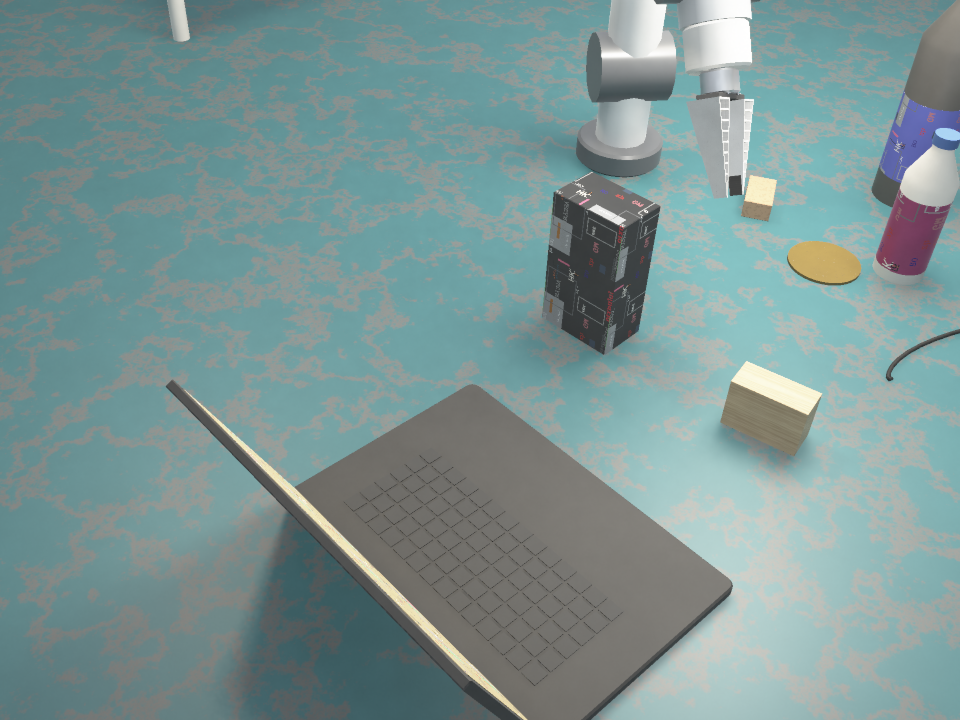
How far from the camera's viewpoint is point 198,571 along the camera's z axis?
93.3cm

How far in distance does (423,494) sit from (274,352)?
0.934 ft

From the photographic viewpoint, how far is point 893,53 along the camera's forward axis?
6.027ft

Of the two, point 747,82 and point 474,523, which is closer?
point 474,523

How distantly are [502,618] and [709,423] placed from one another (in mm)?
349

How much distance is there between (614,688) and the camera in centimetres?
84.4

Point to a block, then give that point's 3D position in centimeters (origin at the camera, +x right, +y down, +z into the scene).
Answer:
[770,408], at (30.0, 5.0, 105.2)

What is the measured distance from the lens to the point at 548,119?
5.270ft

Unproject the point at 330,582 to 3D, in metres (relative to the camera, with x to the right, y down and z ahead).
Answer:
(-0.136, 0.203, 0.929)

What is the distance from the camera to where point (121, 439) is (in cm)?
105.4

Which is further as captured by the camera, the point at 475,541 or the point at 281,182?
the point at 281,182

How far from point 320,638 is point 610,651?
0.25m

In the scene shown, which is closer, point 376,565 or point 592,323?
point 376,565

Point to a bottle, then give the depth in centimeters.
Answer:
(919, 212), 123.7 centimeters

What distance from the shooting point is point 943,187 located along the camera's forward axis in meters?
1.21

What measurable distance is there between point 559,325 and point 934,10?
1.29 meters

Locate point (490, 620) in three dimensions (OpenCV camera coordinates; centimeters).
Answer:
(0.9, 22.7, 88.9)

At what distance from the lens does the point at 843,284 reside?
1.30 meters

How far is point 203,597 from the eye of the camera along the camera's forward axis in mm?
912
